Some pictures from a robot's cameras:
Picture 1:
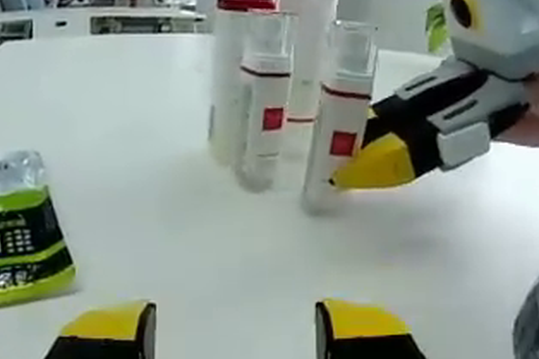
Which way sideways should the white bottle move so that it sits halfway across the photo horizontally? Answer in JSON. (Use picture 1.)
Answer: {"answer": "left"}
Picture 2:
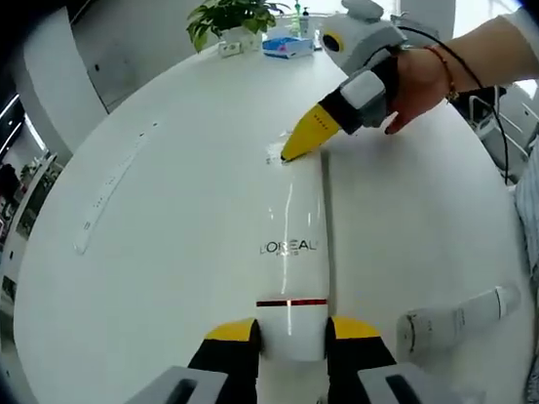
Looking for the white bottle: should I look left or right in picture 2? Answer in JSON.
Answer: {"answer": "right"}
